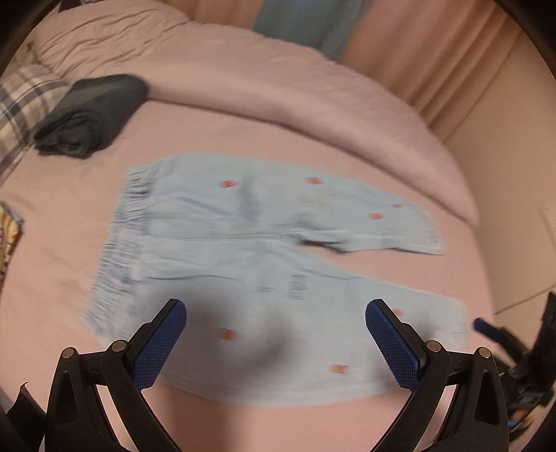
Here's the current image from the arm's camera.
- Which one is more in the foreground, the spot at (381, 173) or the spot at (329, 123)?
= spot at (329, 123)
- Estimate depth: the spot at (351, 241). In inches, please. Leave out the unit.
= 13.8
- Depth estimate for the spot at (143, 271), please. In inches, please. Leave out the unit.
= 8.9
